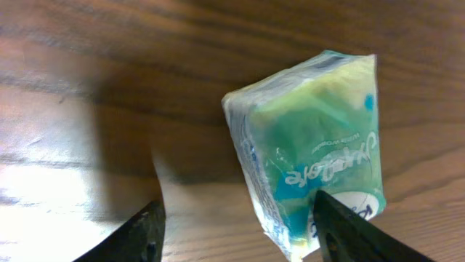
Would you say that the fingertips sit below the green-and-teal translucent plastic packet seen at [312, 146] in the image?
Yes.
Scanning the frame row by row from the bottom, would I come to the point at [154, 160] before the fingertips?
No.
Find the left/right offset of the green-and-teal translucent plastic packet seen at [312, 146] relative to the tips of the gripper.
About 2.7 centimeters right, I think.
